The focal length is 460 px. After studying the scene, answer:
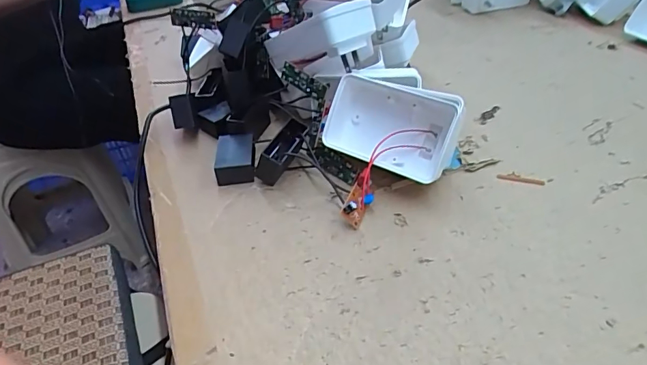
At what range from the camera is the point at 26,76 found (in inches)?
36.99

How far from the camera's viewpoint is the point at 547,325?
23.4 cm

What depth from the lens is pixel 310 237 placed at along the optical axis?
0.302 m

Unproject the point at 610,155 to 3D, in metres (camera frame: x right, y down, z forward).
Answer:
(0.215, -0.020, 0.341)

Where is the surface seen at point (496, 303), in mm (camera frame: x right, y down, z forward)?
(94, 66, 248)

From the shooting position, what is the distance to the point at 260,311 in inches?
10.09

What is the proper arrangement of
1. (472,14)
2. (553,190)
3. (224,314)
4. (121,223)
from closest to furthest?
(224,314) < (553,190) < (472,14) < (121,223)

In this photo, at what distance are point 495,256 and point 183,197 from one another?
8.95 inches

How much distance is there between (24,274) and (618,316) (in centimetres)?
74.9

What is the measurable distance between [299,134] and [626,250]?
0.745 ft

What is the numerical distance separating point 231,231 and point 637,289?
24.4 centimetres

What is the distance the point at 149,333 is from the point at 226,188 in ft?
1.278

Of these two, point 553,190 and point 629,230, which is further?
point 553,190

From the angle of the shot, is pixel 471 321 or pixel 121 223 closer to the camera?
pixel 471 321

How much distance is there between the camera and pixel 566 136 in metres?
0.362

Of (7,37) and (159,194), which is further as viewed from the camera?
(7,37)

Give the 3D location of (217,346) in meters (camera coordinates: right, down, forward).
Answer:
(-0.056, 0.087, 0.241)

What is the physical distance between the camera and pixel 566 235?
0.282m

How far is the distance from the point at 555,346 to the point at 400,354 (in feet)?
0.250

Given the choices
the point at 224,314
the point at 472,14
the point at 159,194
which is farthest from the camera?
the point at 472,14

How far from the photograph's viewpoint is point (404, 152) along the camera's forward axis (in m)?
0.328

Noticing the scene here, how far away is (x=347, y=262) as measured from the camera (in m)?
0.280

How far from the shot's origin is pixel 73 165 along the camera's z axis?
1.192 m
